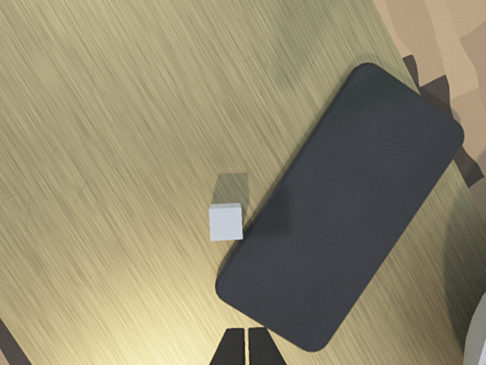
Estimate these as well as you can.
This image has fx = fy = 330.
(1) how far forward must the claw go to be level with the phone
(in centimeters)
Solution: 8.7 centimeters.
(2) For alignment with the phone, what lateral step should the arm take? (in centimeters)
Solution: Right: 5.5 centimeters.
(3) Looking at the gripper, is point (x=307, y=284) off to its left or its right?
Solution: Right.
(4) Would a move to the left bring the gripper in line with point (x=367, y=129)? Answer yes or no.
Solution: No.
(5) tool tip to the block, distance please
(in centimeters)
Solution: 7.9 centimeters.
(6) Tell me the horizontal and vertical moves to align the end effector with point (x=260, y=30). (in centimeters)
Solution: Right: 1.0 centimeters; up: 12.4 centimeters.
(7) Find the depth of point (x=260, y=30). (in centimeters)
Solution: 18.5 centimeters.
(8) Up or down in the image to point at the phone?
Solution: Up.
